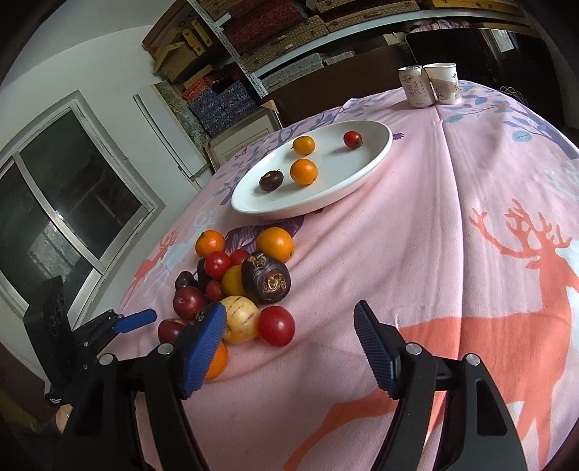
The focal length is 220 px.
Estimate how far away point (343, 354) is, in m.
0.128
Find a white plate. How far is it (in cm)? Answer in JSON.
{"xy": [362, 174], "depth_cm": 20.5}
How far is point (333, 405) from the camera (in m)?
0.106
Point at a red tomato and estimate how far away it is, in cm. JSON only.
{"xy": [277, 326], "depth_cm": 15.0}
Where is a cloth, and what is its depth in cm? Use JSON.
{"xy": [470, 217], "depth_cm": 13.9}
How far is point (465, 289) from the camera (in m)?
0.111
